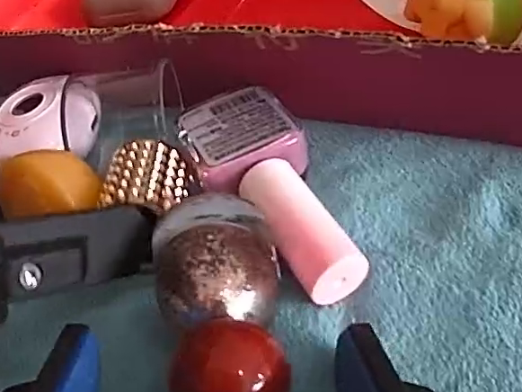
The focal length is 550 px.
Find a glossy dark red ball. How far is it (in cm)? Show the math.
Position in the image: (231, 379)
Edges: (168, 380), (292, 380)
Size in pixels = 292 − 168 = 124 px
Actual size ≈ 2.5 cm
Depth = focal length × actual size ÷ size in pixels = 550 × 2.5 ÷ 124 = 11.1 cm
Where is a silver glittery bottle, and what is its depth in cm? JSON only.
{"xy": [217, 279], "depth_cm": 11.4}
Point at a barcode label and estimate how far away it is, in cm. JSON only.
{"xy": [230, 129], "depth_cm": 16.5}
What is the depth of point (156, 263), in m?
0.127
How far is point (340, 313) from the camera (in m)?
0.133
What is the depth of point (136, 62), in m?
0.187
